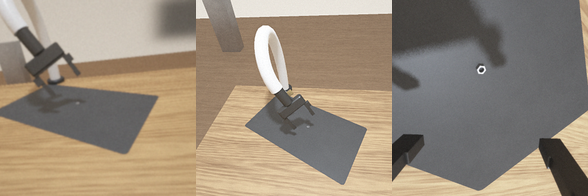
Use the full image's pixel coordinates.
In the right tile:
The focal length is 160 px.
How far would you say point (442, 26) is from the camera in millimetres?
150

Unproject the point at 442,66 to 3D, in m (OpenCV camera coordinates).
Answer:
(-0.051, -0.034, 0.171)

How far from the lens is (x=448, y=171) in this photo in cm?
27.5

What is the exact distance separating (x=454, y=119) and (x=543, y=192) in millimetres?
508

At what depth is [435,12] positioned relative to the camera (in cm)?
14.2

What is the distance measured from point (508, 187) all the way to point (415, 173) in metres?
0.259

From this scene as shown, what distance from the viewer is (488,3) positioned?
0.154 metres

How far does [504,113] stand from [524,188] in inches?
12.93

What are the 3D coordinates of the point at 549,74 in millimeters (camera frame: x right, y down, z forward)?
(91, -35, 240)

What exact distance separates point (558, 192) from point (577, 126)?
1.316 feet

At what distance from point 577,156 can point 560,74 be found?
14.21 inches

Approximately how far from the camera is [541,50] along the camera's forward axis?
209mm

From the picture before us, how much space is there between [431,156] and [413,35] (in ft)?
0.562

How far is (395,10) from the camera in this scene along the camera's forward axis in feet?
0.431

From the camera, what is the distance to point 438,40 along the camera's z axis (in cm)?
15.6

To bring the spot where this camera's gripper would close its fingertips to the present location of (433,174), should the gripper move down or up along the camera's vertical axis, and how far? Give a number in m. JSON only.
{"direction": "down", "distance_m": 0.091}

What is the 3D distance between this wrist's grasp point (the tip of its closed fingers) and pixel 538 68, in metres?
0.146

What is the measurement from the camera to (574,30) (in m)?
0.211

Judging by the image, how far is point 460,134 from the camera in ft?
0.780

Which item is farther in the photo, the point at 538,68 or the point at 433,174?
the point at 433,174

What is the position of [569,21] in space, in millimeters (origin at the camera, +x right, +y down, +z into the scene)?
(102, -97, 201)
